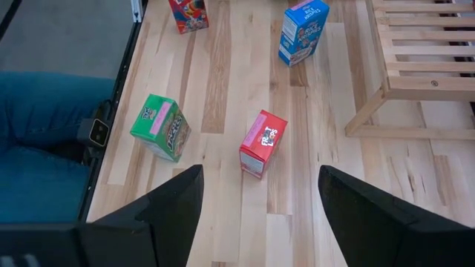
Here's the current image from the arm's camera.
Prompt: Do we move right or left to line up with the green box at x=160, y=128?
Response: Left, no doubt.

Prompt: Tool tip moves 10 centimeters along its heading. Still short of the green box at x=160, y=128 afterwards?
Response: yep

